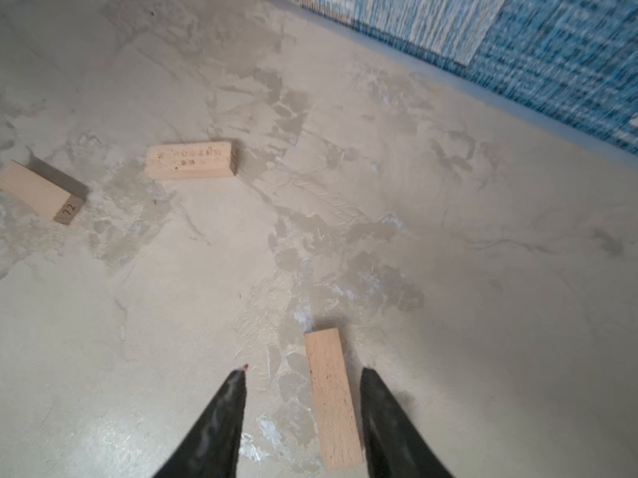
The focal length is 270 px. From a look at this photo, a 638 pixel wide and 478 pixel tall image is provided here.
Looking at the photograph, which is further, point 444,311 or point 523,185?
point 523,185

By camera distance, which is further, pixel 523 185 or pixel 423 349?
pixel 523 185

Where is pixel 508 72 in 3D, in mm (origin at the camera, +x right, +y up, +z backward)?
(180, 149, -267)

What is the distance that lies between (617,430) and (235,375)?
0.25 meters

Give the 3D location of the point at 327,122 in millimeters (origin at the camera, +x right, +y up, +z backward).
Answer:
(7, 102, -250)

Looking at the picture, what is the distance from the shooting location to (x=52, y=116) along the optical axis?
0.25 metres

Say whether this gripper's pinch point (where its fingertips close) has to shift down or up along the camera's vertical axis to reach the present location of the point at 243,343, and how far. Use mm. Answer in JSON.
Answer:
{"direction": "down", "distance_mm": 23}

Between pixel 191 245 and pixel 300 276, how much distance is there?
9.4cm

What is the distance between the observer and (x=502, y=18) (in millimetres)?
237

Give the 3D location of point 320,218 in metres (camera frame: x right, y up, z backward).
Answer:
(0.001, 0.016, -0.224)

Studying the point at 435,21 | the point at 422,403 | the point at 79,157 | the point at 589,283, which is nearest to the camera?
the point at 422,403

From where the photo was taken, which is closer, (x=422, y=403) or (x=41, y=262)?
(x=422, y=403)

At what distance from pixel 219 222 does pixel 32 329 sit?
16.3 centimetres

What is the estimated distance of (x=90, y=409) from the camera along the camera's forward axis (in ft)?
0.61

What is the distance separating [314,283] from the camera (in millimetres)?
210

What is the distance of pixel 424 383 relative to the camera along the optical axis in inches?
7.58

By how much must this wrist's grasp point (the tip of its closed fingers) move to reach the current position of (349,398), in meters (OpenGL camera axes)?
(0.026, -0.050, -0.086)

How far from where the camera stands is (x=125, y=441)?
18.0 centimetres

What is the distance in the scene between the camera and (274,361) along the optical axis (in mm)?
195

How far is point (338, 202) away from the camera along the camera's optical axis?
0.750 ft

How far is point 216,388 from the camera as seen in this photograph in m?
0.19

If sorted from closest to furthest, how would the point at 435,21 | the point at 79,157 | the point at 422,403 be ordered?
the point at 422,403
the point at 79,157
the point at 435,21

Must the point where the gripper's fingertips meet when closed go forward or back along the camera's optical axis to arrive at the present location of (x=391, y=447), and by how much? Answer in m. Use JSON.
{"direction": "back", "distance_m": 0.028}

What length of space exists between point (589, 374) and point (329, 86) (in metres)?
0.29

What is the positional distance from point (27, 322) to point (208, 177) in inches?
6.98

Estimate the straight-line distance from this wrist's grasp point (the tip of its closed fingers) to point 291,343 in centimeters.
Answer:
10.7

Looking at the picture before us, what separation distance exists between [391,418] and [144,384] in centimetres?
19.4
